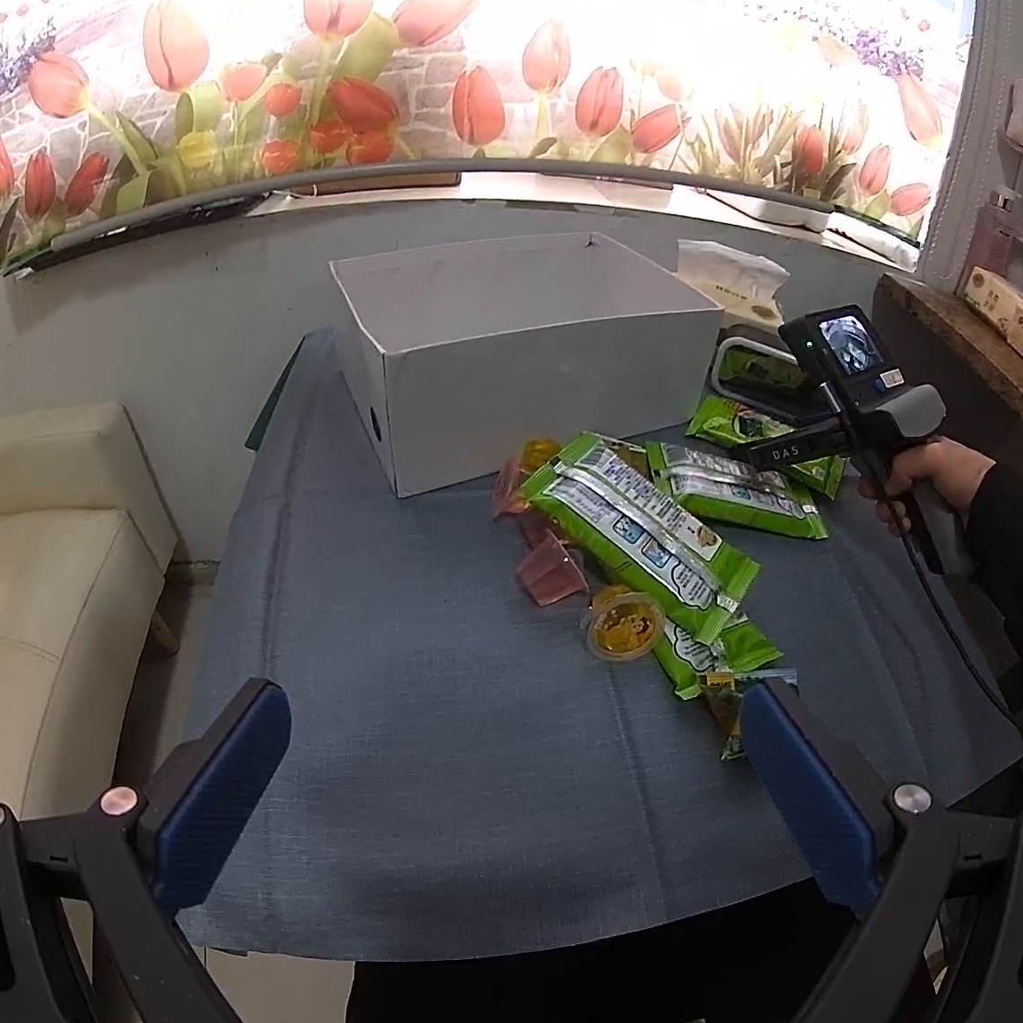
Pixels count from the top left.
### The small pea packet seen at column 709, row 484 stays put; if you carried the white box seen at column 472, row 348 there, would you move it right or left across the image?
Right

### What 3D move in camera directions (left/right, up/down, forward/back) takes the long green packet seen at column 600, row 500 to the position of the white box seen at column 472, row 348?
Left 3.1 inches, up 3.8 inches, forward 0.1 inches

